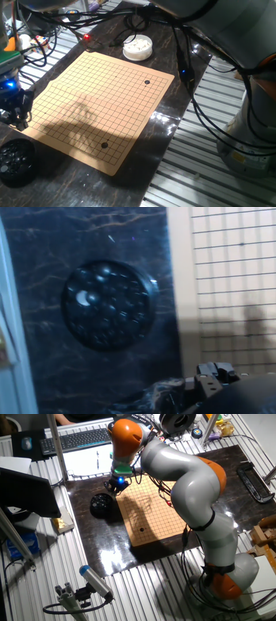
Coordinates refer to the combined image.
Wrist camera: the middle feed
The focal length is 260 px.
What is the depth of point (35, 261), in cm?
41.8
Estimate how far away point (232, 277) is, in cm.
39.1
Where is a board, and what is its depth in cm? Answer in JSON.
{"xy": [257, 293], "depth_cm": 39.0}
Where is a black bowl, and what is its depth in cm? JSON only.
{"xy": [108, 305], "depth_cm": 37.1}
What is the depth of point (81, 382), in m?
0.433
